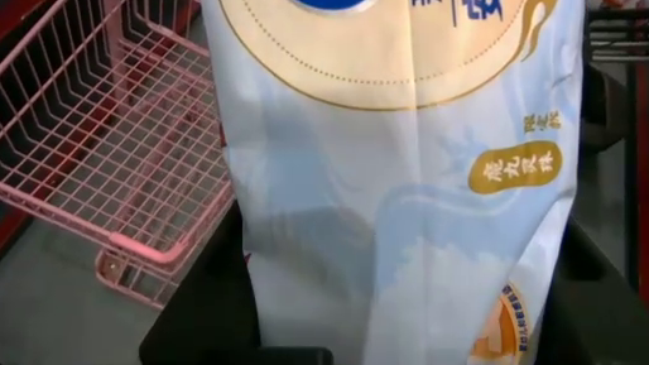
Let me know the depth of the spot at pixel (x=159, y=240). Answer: About 120.9 cm.
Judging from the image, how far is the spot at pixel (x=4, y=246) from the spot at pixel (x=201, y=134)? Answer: About 56.9 cm.
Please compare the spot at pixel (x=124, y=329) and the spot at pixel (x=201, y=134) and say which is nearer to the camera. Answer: The spot at pixel (x=124, y=329).
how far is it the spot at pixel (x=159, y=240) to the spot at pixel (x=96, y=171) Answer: About 28.8 cm.
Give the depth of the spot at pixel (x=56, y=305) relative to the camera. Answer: About 113.6 cm.
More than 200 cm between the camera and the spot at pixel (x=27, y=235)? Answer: No.
